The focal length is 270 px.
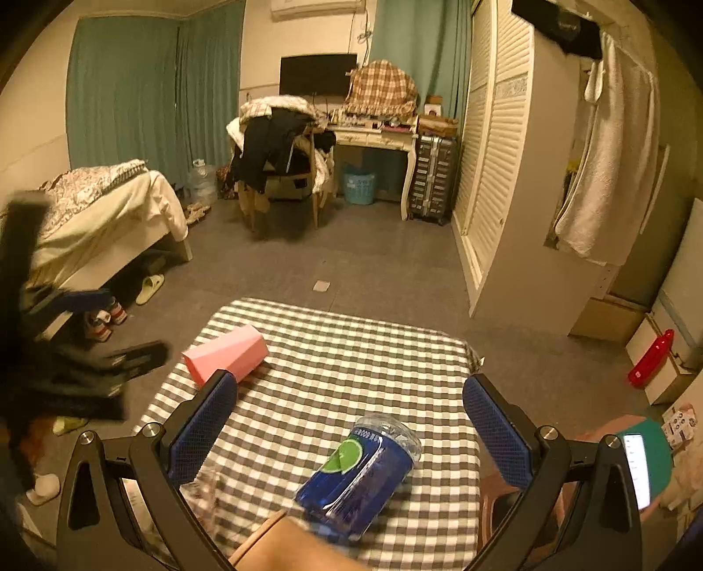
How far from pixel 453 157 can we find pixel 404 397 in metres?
1.990

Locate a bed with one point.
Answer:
[110,215]

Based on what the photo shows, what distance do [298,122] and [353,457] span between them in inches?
58.54

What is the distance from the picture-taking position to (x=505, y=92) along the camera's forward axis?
0.940 metres

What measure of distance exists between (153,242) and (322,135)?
1.191 meters

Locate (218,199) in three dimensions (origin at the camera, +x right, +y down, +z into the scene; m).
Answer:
(-1.322, -0.966, 2.360)

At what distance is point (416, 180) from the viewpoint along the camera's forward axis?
75.01 inches

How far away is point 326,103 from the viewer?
6.527ft

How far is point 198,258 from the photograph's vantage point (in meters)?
1.482

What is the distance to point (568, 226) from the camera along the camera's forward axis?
0.777 meters

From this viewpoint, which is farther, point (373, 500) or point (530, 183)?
point (530, 183)

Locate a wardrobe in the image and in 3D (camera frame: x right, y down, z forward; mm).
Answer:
(497,176), at (737, -601, 1126)

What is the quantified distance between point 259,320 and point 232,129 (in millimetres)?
1497

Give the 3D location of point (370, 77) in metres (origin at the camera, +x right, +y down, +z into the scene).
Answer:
(0.165, -1.821, 1.722)

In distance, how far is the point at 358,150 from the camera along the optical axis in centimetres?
218.5

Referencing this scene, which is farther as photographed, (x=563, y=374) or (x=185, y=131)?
(x=185, y=131)

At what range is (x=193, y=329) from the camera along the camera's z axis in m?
1.025

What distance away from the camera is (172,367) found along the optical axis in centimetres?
85.6

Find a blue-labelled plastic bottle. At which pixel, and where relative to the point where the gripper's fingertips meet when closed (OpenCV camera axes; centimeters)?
(360, 477), offset (0.6, 10.0, 4.1)

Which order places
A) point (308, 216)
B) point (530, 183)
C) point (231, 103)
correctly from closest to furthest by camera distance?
1. point (530, 183)
2. point (308, 216)
3. point (231, 103)
